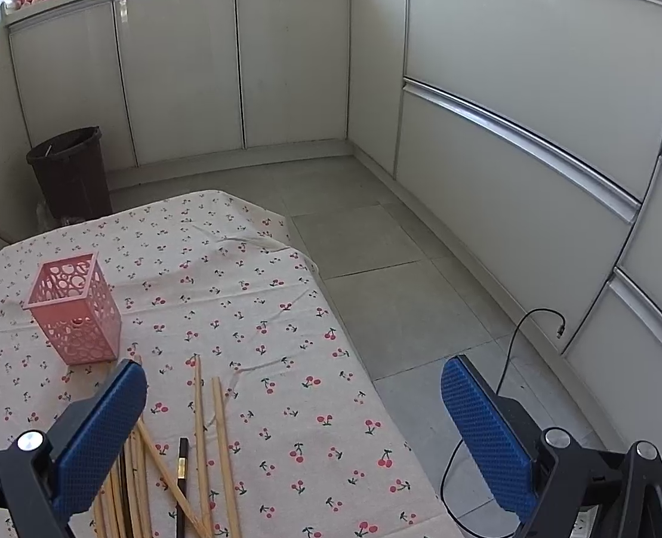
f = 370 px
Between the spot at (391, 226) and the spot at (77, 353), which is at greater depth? The spot at (391, 226).
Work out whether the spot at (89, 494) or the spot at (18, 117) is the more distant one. The spot at (18, 117).
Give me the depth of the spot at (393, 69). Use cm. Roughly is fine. 94 centimeters.
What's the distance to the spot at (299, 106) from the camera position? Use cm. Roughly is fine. 124 centimeters.
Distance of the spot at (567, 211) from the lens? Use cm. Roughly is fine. 53 centimeters.
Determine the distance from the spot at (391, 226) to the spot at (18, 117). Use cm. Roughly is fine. 129 centimeters.
